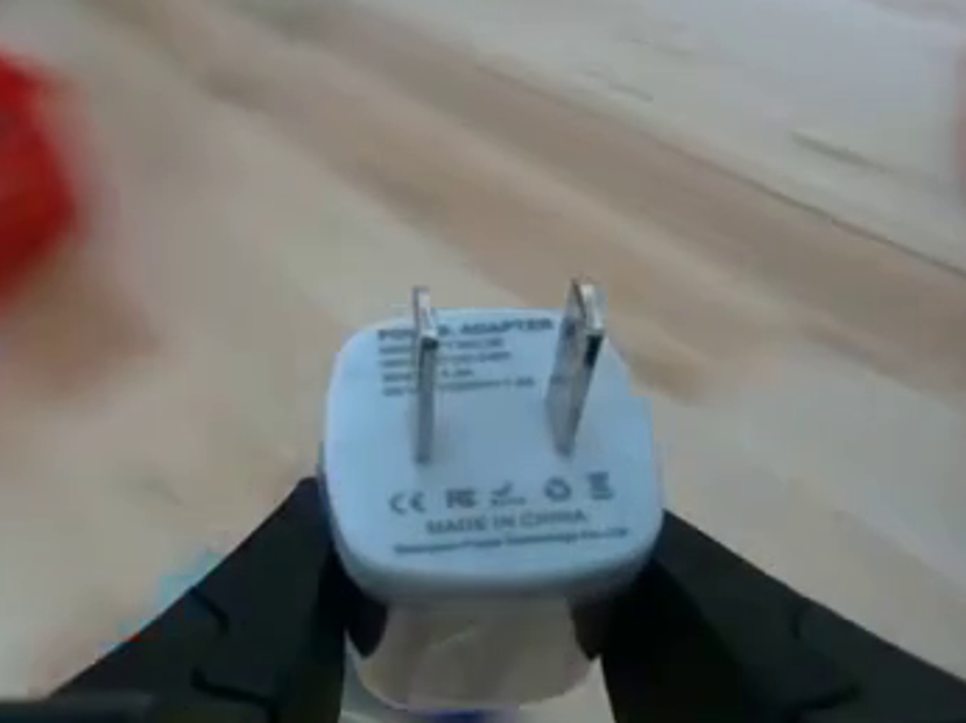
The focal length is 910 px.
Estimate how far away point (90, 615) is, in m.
0.244
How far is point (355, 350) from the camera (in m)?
0.088
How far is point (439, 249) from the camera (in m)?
0.296
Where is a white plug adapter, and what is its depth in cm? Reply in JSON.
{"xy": [489, 489], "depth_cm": 7.8}
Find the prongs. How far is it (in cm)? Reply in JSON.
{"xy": [573, 375], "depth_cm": 7.9}
